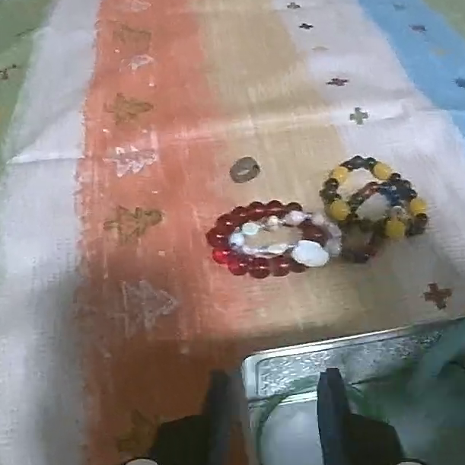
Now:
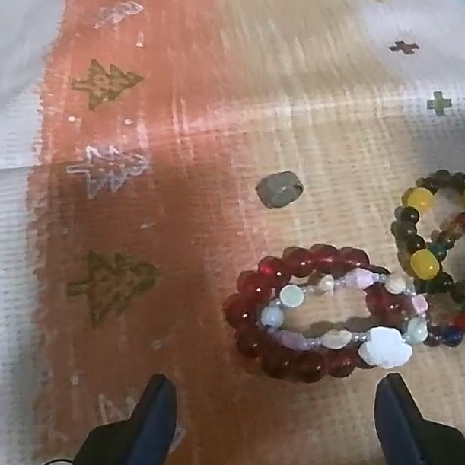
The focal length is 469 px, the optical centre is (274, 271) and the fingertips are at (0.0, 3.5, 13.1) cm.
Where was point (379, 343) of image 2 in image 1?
[306, 250]
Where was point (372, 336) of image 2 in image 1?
[301, 246]
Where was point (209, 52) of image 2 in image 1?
[198, 89]
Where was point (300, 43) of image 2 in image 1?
[262, 82]
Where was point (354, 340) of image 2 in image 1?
[288, 248]
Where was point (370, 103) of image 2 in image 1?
[308, 117]
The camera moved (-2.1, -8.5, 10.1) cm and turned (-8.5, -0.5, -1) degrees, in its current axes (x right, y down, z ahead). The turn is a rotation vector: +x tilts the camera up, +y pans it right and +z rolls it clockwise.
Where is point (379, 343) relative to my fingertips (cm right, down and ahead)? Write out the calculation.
Same point in image 1: (306, 250)
Lens distortion: small
Corrected for the turn = (306, 250) rotated by (8.5, 0.5, 1) degrees = (312, 180)
Shift in y = 180 - 343 = -163 px
Pixels from centre = 180 - 271 = -91 px
Depth = (focal length * move down - pixels from centre * move ahead) / shift = (469 * (-8.5) - (-91) * 10.1) / (-163) = (-3986.5 - (-919.1)) / (-163) = -3067.4 / (-163) = 18.8 cm
Right of the camera = (x - centre x) * depth / focal length = (379 - 274) * 18.8 / 469 = 4.2 cm
Down from the camera = (y - centre y) * depth / focal length = (343 - 271) * 18.8 / 469 = 2.9 cm
From the fingertips = (right, down, depth) - fingertips = (4.2, 2.9, 18.8) - (0.0, 3.5, 13.1) = (4.2, -0.6, 5.7) cm
Between the fingers? no
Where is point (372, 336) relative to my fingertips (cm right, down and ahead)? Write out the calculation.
Same point in image 1: (301, 246)
Lens distortion: small
Corrected for the turn = (301, 246) rotated by (8.5, 0.5, 1) degrees = (307, 176)
Shift in y = 176 - 336 = -160 px
Pixels from centre = 176 - 271 = -95 px
Depth = (focal length * move down - pixels from centre * move ahead) / shift = (469 * (-8.5) - (-95) * 10.1) / (-160) = (-3986.5 - (-959.5)) / (-160) = -3027 / (-160) = 18.9 cm
Right of the camera = (x - centre x) * depth / focal length = (372 - 274) * 18.9 / 469 = 3.9 cm
Down from the camera = (y - centre y) * depth / focal length = (336 - 271) * 18.9 / 469 = 2.6 cm
From the fingertips = (right, down, depth) - fingertips = (3.9, 2.6, 18.9) - (0.0, 3.5, 13.1) = (3.9, -0.9, 5.8) cm
Between the fingers? no
